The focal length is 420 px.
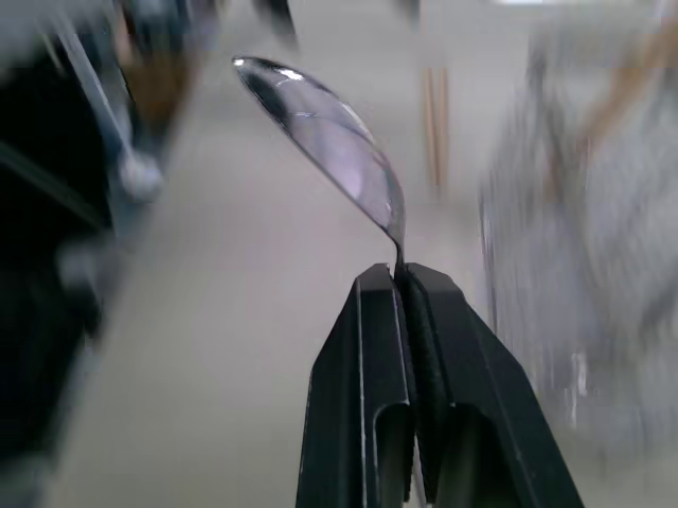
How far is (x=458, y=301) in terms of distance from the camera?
74 mm

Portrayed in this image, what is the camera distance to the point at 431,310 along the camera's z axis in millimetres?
71

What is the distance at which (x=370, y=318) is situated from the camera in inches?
2.84

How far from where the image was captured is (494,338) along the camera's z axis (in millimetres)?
68

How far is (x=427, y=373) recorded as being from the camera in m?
0.07

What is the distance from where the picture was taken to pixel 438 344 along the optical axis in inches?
2.54
